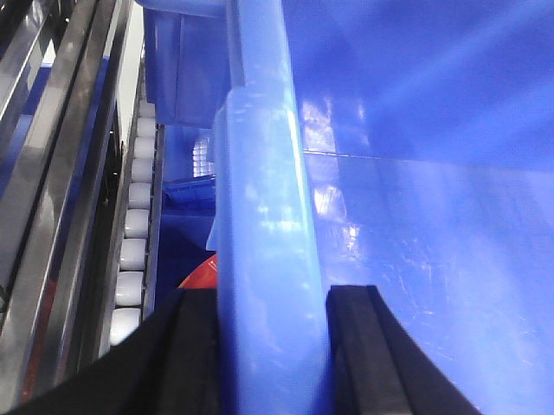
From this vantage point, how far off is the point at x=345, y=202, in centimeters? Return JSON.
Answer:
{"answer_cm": 32.4}
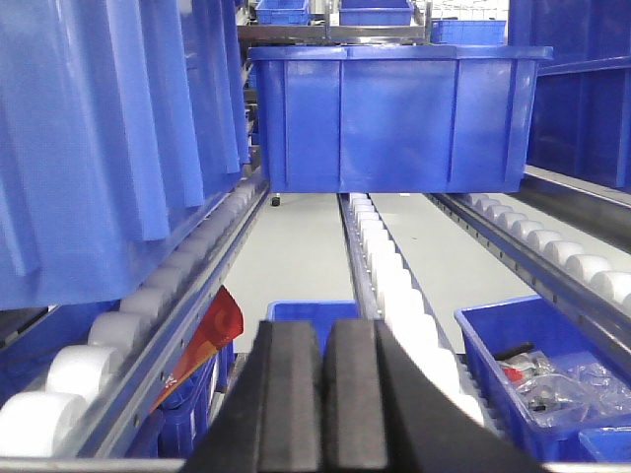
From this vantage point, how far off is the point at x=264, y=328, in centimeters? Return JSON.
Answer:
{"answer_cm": 10.6}
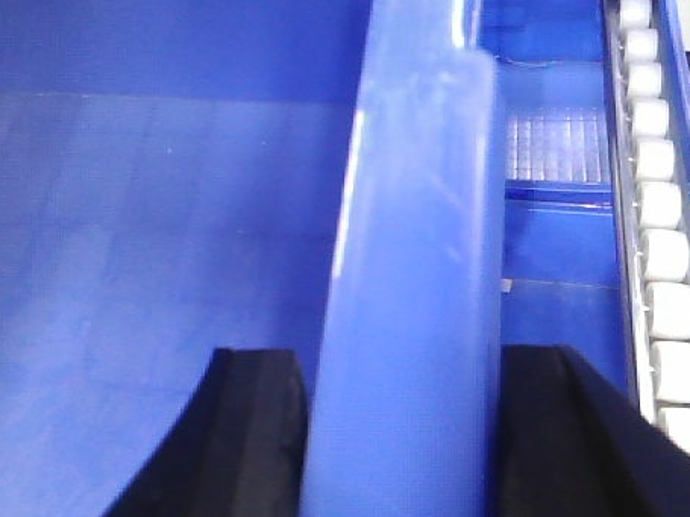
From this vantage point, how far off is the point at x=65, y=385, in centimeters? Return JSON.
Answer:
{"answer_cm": 28.4}
